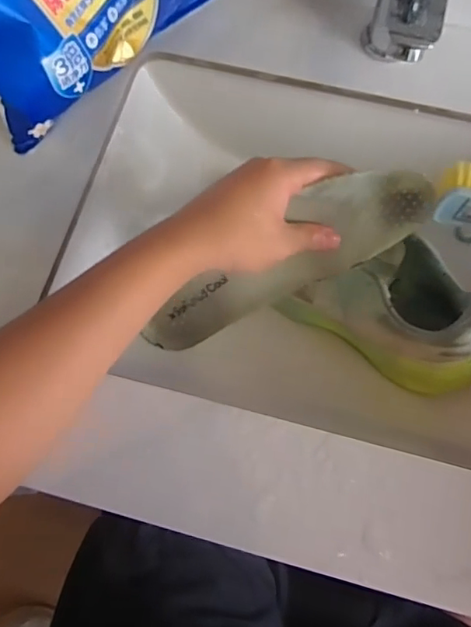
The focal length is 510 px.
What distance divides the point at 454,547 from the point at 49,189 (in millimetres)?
410

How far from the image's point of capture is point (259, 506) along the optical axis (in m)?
0.351

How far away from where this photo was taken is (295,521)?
13.57 inches

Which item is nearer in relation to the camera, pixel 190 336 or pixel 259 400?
pixel 190 336

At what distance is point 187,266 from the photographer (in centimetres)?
35.4

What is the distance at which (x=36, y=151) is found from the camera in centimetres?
44.3

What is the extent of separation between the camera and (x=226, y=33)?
1.584 ft

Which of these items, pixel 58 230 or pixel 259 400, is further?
pixel 259 400

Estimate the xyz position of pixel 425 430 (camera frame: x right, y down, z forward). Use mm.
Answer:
(179, 111, 482)

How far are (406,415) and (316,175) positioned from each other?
25.5 centimetres

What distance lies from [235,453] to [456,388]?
0.208 m

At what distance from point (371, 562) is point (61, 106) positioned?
1.369 ft

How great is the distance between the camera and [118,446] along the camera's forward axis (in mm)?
358

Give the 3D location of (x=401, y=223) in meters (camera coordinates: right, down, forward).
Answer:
(0.129, -0.070, 0.400)

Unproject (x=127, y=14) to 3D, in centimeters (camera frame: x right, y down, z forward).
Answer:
(-9.2, -25.4, 43.6)

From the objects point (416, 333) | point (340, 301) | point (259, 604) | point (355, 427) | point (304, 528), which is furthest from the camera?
point (259, 604)

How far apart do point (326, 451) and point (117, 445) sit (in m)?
0.147

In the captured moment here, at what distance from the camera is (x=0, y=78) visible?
1.312 feet

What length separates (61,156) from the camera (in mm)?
441

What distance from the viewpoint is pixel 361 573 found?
13.10 inches

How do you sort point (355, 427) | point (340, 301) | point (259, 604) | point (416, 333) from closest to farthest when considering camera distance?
point (416, 333) → point (340, 301) → point (355, 427) → point (259, 604)

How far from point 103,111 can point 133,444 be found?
0.288 meters

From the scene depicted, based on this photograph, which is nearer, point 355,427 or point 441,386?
point 441,386
